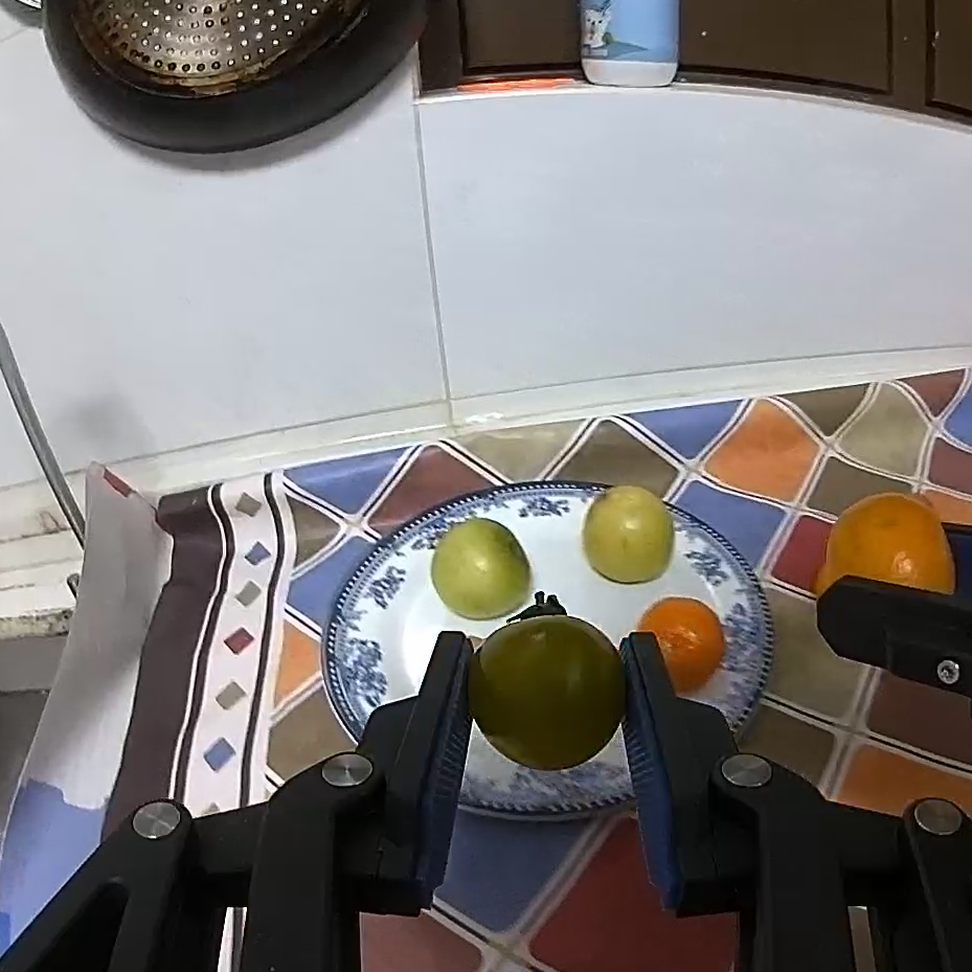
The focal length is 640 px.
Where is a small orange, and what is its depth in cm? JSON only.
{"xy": [686, 637], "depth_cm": 26.3}
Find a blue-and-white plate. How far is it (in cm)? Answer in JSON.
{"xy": [365, 667], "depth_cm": 28.8}
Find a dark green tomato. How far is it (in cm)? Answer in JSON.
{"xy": [548, 693], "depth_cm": 10.0}
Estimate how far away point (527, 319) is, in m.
0.38
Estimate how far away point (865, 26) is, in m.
0.36
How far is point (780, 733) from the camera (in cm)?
25.2
